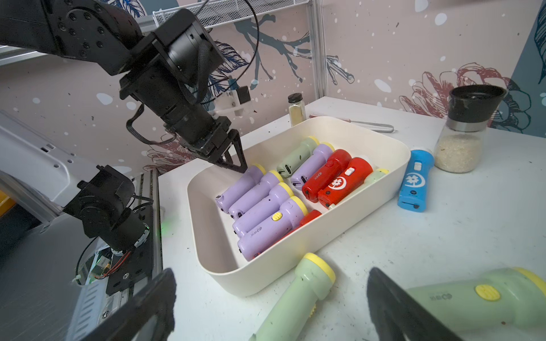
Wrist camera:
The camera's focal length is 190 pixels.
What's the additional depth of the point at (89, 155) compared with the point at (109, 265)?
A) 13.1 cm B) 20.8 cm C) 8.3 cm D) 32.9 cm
B
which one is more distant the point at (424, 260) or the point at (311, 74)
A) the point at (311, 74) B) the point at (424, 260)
A
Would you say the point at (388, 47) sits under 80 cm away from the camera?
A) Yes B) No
A
